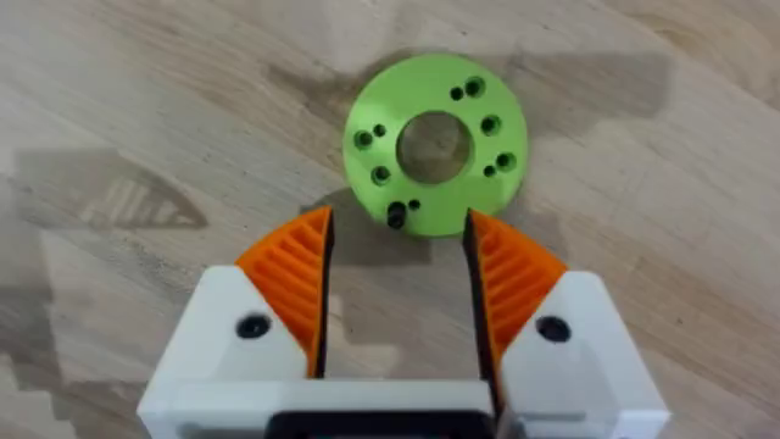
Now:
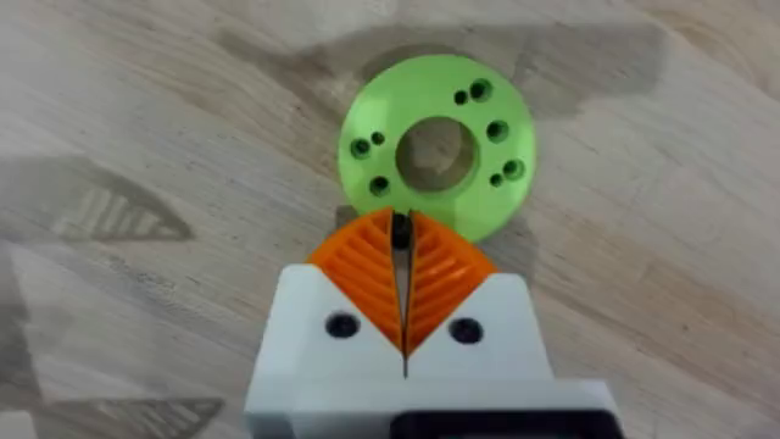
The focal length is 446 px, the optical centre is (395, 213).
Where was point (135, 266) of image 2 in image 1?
[153, 252]
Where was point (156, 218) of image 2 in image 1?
[174, 208]
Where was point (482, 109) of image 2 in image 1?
[476, 104]
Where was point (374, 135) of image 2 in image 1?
[376, 128]
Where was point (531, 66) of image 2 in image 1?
[522, 66]
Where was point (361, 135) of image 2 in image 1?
[364, 128]
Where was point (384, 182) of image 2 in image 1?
[385, 172]
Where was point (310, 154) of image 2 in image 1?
[316, 148]
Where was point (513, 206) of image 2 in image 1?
[506, 197]
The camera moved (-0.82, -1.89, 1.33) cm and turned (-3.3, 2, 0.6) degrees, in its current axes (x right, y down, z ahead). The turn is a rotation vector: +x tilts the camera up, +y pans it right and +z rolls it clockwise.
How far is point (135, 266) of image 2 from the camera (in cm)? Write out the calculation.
In image 1: (153, 252)
Lens distortion: small
With the camera's turn undone = (153, 252) rotated by (3.3, -2, -0.6) degrees = (134, 229)
Shift in y = 229 − 266 = -37 px
Pixels from centre = 229 − 213 = 16 px
Depth = (focal length × move down − pixels from centre × move ahead) ÷ shift = (446 × (-1.89) − 16 × 1.33) ÷ (-37) = (-842.94 − 21.28) ÷ (-37) = -864.22 ÷ (-37) = 23.4 cm
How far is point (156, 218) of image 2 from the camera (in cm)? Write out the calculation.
In image 1: (174, 208)
Lens distortion: small
With the camera's turn undone = (174, 208) rotated by (3.3, -2, -0.6) degrees = (154, 184)
Shift in y = 184 − 218 = -34 px
Pixels from centre = 184 − 213 = -29 px
Depth = (focal length × move down − pixels from centre × move ahead) ÷ shift = (446 × (-1.89) − (-29) × 1.33) ÷ (-34) = (-842.94 − (-38.57)) ÷ (-34) = -804.37 ÷ (-34) = 23.7 cm
